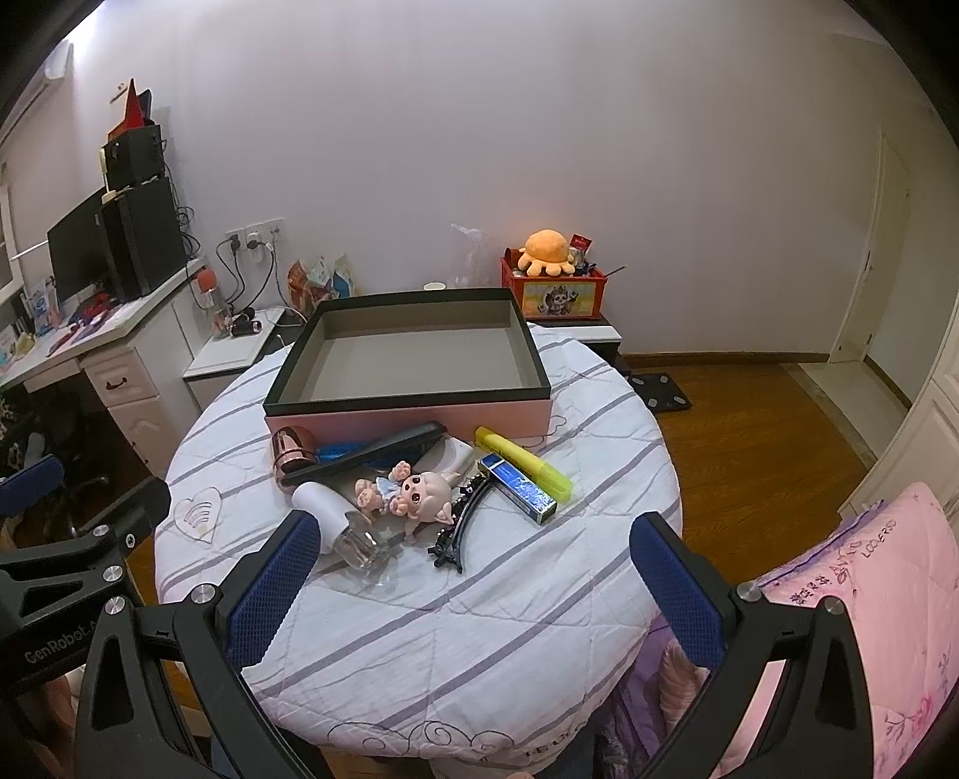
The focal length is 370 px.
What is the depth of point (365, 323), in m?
0.52
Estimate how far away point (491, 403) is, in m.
0.35
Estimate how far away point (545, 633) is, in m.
0.22
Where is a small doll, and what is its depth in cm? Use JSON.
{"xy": [424, 496], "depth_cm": 27.7}
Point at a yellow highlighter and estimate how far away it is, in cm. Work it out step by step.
Pixel: (537, 469)
Endpoints: (477, 428), (570, 495)
Size in the image = √((570 − 477)² + (495 − 428)²) = 115 px
Actual size ≈ 10.6 cm
Distance = focal length × actual size / size in the image = 370 × 10.6 / 115 = 34.1 cm
